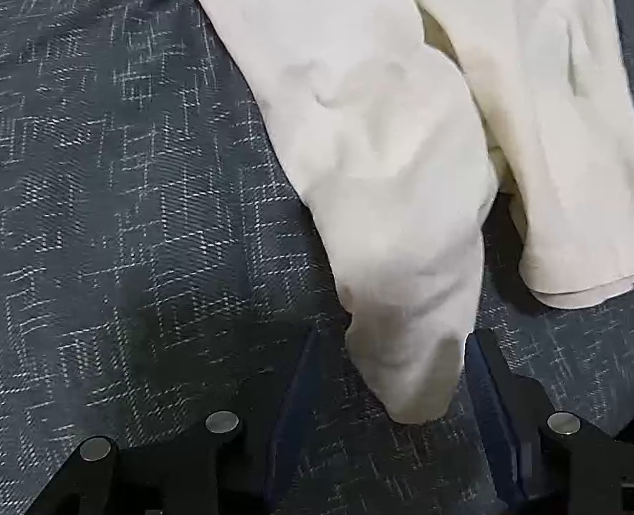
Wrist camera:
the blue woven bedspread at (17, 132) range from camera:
13.4 centimeters
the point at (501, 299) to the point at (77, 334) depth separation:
5.0 centimeters
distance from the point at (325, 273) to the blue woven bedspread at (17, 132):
13.0 centimeters
